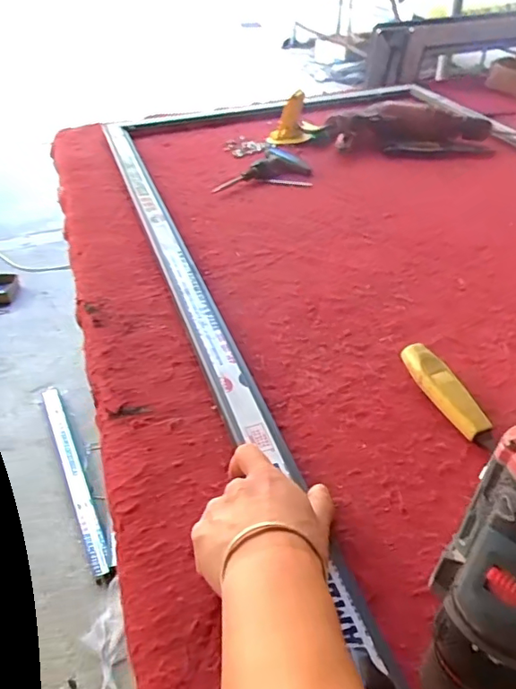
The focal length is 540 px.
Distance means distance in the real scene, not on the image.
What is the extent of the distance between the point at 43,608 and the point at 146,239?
0.910 meters

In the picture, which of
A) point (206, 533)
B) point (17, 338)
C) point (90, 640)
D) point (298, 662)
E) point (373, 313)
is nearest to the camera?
point (298, 662)

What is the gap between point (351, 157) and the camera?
0.961m

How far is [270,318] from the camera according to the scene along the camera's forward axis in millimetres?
613

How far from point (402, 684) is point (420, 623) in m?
0.051

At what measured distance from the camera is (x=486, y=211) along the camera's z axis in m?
0.791

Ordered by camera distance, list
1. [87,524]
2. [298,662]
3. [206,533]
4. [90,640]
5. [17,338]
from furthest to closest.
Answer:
1. [17,338]
2. [87,524]
3. [90,640]
4. [206,533]
5. [298,662]

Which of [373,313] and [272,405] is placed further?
[373,313]

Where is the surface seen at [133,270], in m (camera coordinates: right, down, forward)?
(-0.161, -0.095, 0.697)

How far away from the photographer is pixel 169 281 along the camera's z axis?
0.664m

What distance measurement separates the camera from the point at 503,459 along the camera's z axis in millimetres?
201

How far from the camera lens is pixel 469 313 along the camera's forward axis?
0.610m

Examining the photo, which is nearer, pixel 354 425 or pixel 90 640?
pixel 354 425

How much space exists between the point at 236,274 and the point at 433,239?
27.7 centimetres

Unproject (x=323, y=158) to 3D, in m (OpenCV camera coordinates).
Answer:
(0.116, -0.327, 0.954)

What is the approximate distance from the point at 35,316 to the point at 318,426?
6.132 ft

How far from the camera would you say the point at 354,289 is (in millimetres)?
654

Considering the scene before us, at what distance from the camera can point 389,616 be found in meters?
0.358

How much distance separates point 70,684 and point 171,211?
949mm

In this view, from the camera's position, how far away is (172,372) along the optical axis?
0.551 meters

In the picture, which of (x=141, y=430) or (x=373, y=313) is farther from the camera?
(x=373, y=313)

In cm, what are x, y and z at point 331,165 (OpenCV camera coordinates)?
(12.8, -30.9, 93.8)

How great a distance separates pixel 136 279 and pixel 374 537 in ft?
1.413
